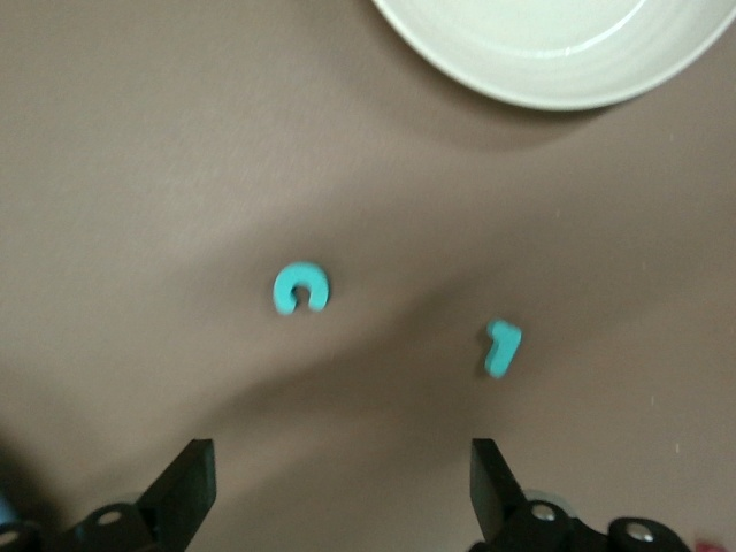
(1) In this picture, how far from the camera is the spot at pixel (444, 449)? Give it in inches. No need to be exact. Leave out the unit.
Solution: 9
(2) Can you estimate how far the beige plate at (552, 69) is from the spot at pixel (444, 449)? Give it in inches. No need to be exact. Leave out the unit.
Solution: 8
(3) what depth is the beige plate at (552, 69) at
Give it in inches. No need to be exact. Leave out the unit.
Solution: 8
